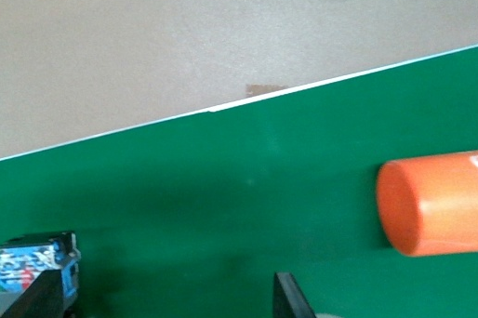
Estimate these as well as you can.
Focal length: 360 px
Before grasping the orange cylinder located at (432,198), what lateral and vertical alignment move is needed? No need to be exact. Right: 117 millimetres and up: 39 millimetres.
